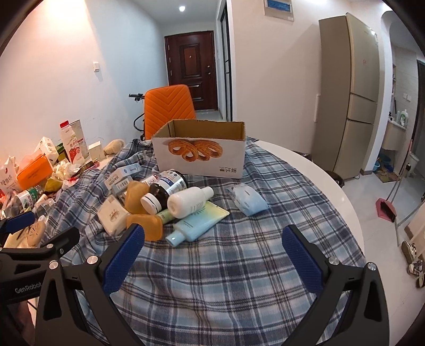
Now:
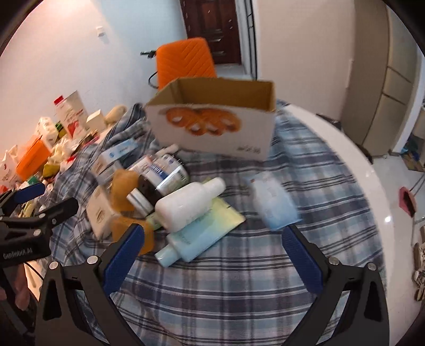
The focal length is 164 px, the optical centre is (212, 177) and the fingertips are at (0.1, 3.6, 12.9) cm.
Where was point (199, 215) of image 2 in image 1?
[198, 209]
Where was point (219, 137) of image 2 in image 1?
[207, 162]
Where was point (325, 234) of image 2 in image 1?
[291, 218]
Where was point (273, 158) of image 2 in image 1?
[246, 176]
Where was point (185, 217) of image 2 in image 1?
[190, 206]
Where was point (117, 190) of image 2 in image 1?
[132, 195]
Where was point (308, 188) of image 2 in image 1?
[275, 191]
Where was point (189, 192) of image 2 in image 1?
[191, 191]
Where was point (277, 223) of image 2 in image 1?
[253, 210]
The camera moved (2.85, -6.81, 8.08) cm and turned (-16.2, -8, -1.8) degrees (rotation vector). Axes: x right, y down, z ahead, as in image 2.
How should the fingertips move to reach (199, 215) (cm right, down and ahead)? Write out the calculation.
Same point in image 1: (198, 209)
Lens distortion: small
Corrected for the turn = (198, 209) rotated by (16.2, 8, 1.8) degrees = (221, 162)
Shift in y = 162 - 215 = -53 px
Pixels from centre = 162 - 177 = -15 px
Depth = (focal length · move down - pixels from centre · move ahead) / shift = (164 · (-6.81) - (-15) · 8.08) / (-53) = (-1116.84 - (-121.2)) / (-53) = -995.64 / (-53) = 18.8 cm
Right of the camera = (x - centre x) · depth / focal length = (199 - 212) · 18.8 / 164 = -1.5 cm
Down from the camera = (y - centre y) · depth / focal length = (215 - 177) · 18.8 / 164 = 4.4 cm
From the fingertips = (right, down, depth) - fingertips = (-1.5, 4.4, 18.8) - (0.1, 3.6, 12.9) = (-1.6, 0.8, 5.9) cm
Would the fingertips close on that exact spot? no
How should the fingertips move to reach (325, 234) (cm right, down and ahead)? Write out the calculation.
Same point in image 1: (291, 218)
Lens distortion: too large to triangulate
Depth ≈ 16.4 cm
Right of the camera ≈ 14.6 cm
Down from the camera ≈ 7.3 cm
From the fingertips = (right, down, depth) - fingertips = (14.6, 7.3, 16.4) - (0.1, 3.6, 12.9) = (14.5, 3.7, 3.5) cm
Would the fingertips close on that exact spot? no
